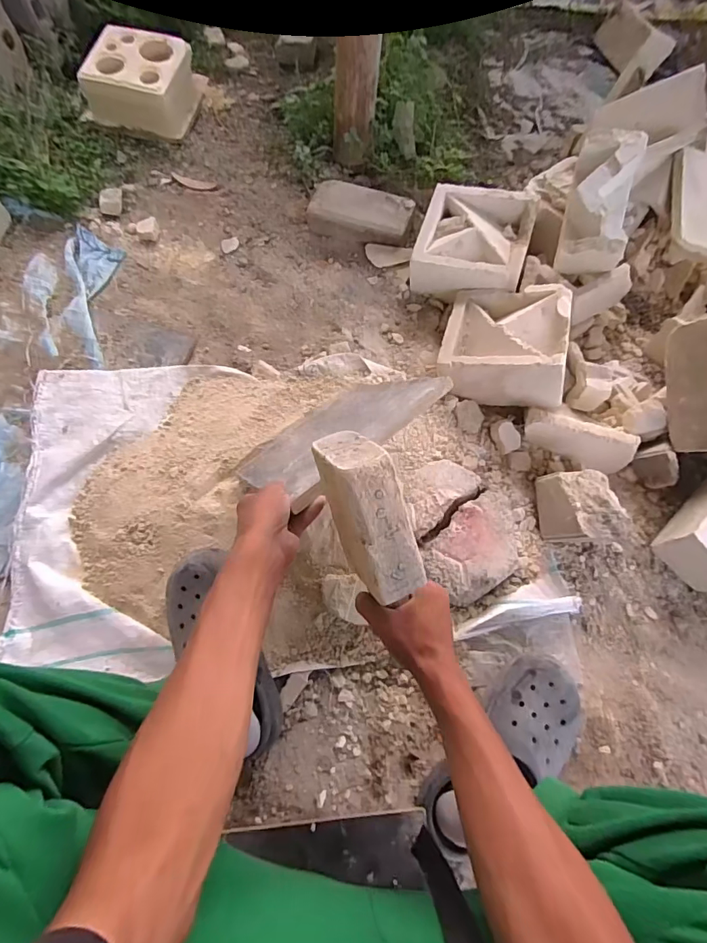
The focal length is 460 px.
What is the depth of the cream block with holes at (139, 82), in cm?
109.7
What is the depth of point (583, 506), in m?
0.67
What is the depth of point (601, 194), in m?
0.76
